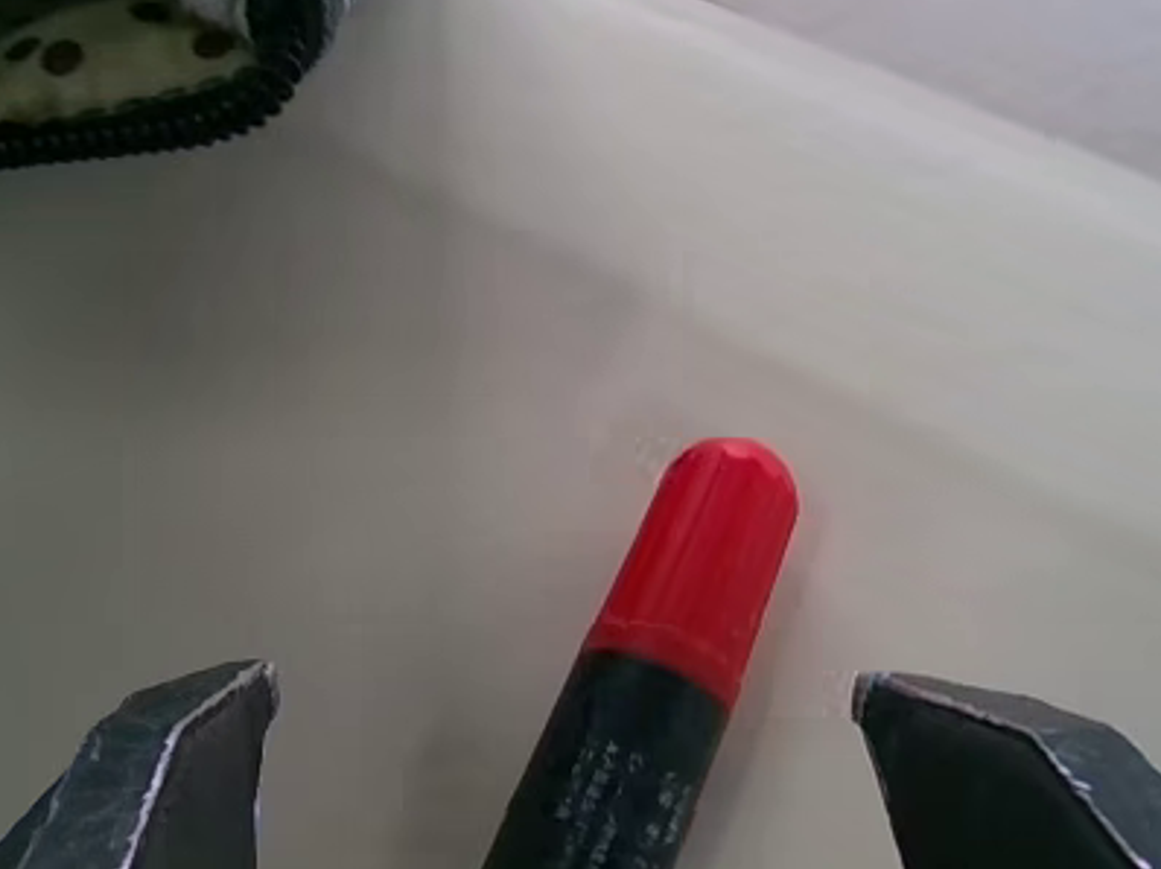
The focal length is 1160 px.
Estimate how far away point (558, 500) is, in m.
0.148
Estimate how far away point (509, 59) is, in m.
0.185
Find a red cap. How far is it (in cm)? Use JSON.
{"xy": [701, 564], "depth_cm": 13.2}
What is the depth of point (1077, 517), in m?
0.146
